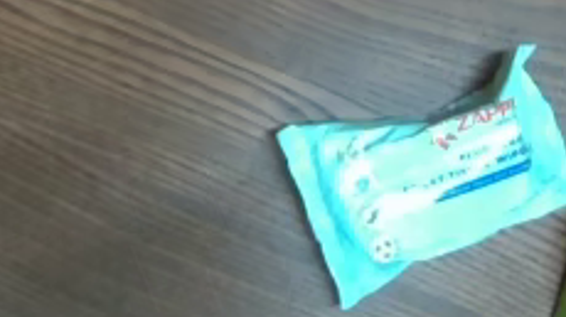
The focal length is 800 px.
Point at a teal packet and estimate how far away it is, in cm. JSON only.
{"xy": [414, 187], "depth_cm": 34.9}
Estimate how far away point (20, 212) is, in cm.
36.3
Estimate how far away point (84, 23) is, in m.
0.370
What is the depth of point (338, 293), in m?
0.374
